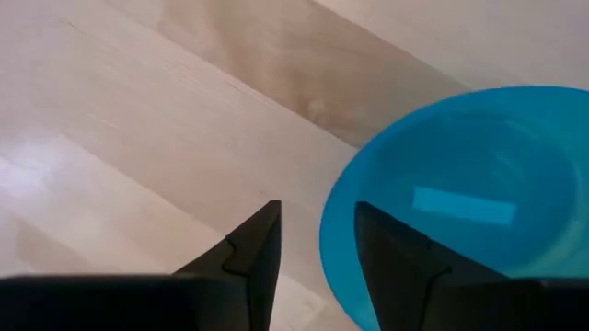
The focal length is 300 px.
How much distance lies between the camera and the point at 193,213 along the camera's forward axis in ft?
0.592

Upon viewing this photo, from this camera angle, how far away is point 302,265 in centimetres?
17.4

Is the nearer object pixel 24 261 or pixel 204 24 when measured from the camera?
pixel 204 24

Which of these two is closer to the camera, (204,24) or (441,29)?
(441,29)

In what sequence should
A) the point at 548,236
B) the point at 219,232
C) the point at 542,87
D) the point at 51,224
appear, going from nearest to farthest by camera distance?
the point at 542,87 < the point at 548,236 < the point at 219,232 < the point at 51,224

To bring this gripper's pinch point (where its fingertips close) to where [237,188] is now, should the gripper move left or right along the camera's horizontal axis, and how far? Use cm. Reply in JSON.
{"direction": "left", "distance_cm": 4.1}

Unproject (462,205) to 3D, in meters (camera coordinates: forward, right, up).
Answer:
(0.137, 0.078, -0.018)

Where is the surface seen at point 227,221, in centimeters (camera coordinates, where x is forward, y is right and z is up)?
(17.6, -3.8, -3.2)

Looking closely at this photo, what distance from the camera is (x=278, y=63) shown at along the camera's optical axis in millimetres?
136

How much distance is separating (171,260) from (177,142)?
0.281 feet

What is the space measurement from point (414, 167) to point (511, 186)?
0.041 metres

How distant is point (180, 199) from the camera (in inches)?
7.05

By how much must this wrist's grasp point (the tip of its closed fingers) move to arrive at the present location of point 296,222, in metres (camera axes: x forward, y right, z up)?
(0.055, -0.008, -0.012)

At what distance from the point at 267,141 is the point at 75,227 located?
0.547 feet

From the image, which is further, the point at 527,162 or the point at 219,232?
the point at 219,232

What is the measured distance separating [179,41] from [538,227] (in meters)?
0.186

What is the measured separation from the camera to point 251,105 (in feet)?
0.480

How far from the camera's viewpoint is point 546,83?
0.370 feet

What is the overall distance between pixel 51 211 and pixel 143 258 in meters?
0.076

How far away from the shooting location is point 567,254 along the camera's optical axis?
0.429 ft

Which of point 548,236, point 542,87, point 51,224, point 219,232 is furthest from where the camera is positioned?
point 51,224

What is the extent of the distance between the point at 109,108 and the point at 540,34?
204mm

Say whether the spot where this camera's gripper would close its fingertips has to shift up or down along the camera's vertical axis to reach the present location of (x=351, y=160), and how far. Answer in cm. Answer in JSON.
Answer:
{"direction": "up", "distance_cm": 2.1}

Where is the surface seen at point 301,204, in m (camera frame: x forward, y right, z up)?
(0.159, 0.005, -0.021)

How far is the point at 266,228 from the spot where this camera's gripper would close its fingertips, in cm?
3.3

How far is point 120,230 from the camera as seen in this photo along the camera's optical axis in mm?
202

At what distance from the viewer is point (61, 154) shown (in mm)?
191
